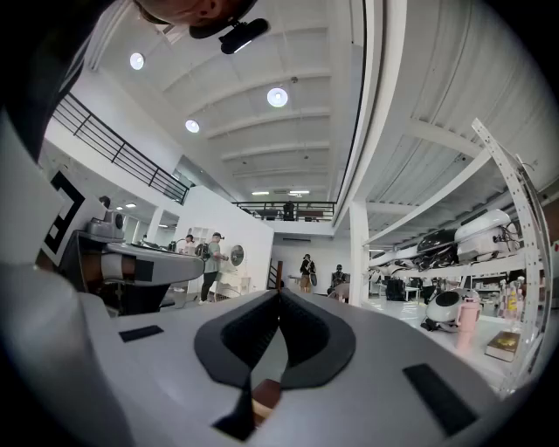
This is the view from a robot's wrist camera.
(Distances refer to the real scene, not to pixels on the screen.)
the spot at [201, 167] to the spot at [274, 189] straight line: 4.21 m.
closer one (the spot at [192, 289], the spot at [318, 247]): The spot at [192, 289].
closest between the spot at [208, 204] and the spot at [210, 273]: The spot at [210, 273].
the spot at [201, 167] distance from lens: 5.30 m.
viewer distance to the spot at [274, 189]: 7.81 m.
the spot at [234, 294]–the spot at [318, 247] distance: 3.60 m.
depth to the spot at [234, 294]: 2.91 m.
